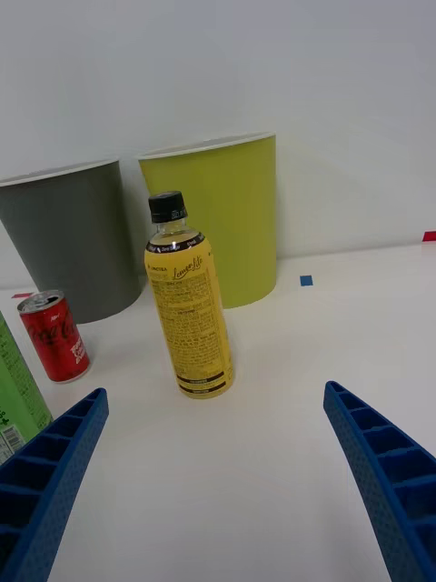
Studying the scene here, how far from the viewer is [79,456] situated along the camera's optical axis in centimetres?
11.2

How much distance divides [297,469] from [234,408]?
0.089m

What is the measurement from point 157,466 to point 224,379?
0.355ft

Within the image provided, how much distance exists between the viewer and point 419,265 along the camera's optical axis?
570 mm

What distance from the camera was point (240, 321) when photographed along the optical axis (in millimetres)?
504

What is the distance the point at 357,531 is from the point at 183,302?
8.46 inches

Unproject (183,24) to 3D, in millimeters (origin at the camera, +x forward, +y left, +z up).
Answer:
(513, 49, 390)

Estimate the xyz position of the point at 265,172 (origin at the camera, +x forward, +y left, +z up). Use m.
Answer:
(0.475, -0.065, 0.160)

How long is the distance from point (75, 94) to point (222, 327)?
1.556 feet

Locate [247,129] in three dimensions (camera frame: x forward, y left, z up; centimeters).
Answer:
(58.0, -5.0, 26.5)

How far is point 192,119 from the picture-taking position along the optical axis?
579mm

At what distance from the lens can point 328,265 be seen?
2.039 ft

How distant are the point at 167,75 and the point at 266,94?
0.514ft

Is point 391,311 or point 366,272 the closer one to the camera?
point 391,311

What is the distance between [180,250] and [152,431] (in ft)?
0.589

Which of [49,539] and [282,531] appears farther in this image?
[282,531]

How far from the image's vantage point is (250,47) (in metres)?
0.522

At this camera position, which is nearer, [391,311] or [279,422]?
[279,422]

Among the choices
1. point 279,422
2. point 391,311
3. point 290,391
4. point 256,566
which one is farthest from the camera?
point 391,311

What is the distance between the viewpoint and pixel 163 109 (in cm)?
57.4

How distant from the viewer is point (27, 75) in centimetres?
56.1

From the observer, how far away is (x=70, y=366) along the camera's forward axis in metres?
0.429

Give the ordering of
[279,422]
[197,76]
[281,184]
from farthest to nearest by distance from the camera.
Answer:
[281,184] → [197,76] → [279,422]
